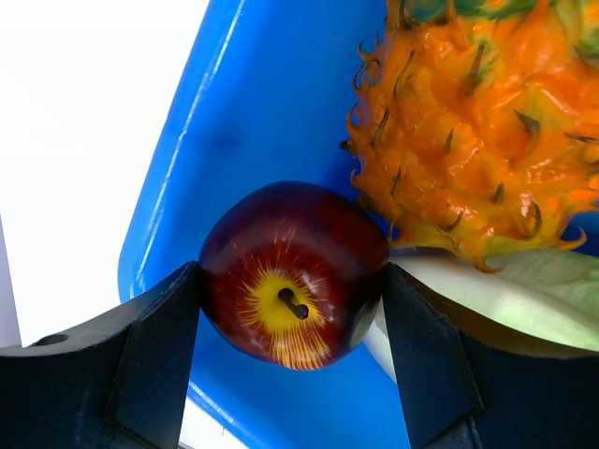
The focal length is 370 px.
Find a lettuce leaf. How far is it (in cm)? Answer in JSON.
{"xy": [496, 299], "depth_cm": 13.4}
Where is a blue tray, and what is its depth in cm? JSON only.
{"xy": [272, 104], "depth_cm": 13.1}
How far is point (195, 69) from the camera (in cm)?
11.1
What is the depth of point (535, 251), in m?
0.152
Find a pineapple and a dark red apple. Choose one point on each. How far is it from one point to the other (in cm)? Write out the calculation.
Pineapple: pixel (468, 140), depth ≈ 10.5 cm
Dark red apple: pixel (295, 275), depth ≈ 11.9 cm
Difference in the image plane ≈ 6.5 cm
Depth difference = 11.9 − 10.5 = 1.4 cm
Distance = √(difference in the image plane² + depth difference²) = √(6.5² + 1.4²) = 6.6 cm
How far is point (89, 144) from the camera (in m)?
0.307
